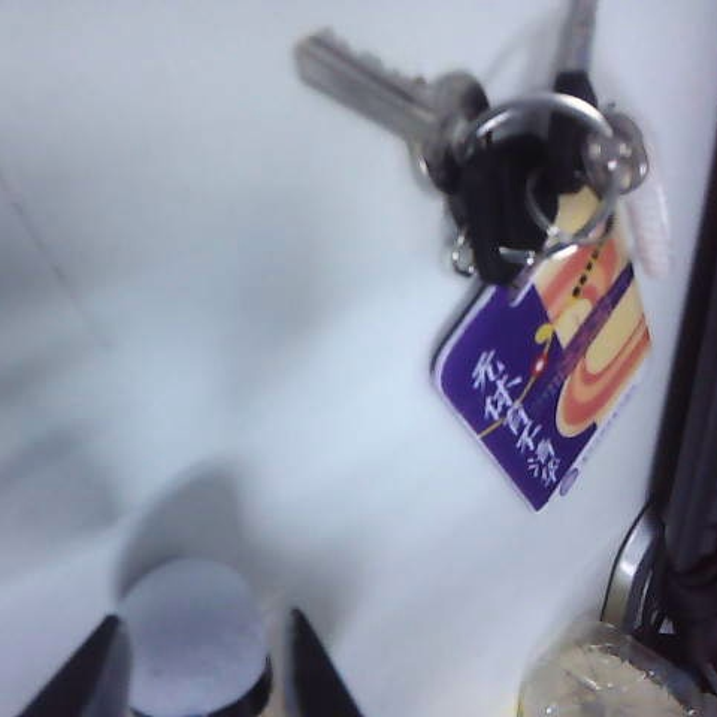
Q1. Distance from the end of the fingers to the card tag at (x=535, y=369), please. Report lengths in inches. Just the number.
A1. 4.7

